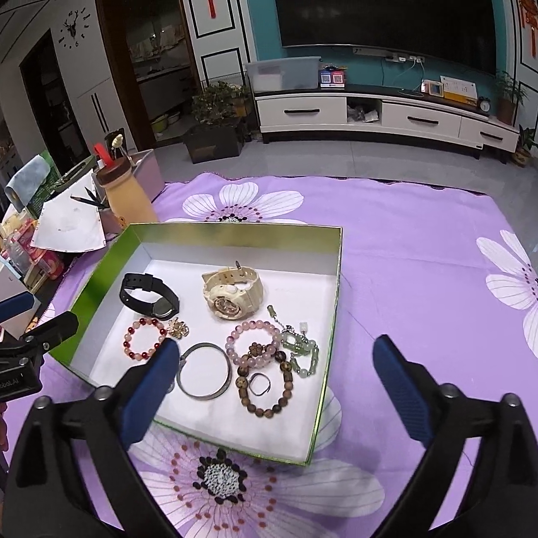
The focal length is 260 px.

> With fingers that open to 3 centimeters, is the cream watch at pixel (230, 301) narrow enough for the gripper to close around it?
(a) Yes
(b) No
(b) No
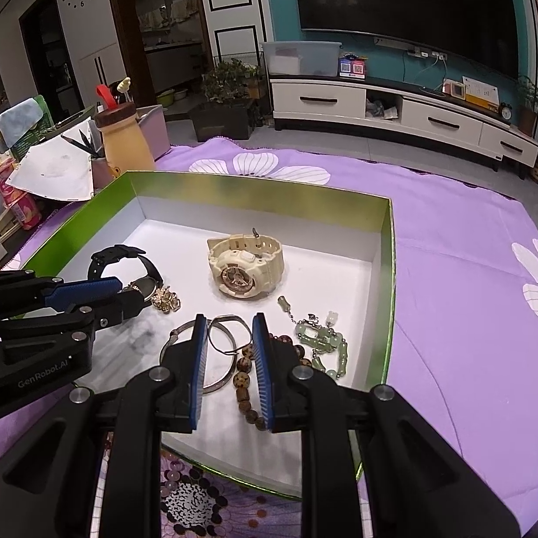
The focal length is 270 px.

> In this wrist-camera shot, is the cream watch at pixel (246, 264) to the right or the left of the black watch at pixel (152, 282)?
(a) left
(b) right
(b) right
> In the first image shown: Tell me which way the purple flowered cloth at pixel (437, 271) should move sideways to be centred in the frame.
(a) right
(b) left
(b) left
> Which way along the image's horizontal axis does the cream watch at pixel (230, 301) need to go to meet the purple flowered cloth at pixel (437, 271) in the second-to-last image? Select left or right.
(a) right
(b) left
(a) right
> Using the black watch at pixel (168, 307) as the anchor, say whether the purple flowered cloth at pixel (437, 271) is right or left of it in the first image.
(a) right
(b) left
(a) right
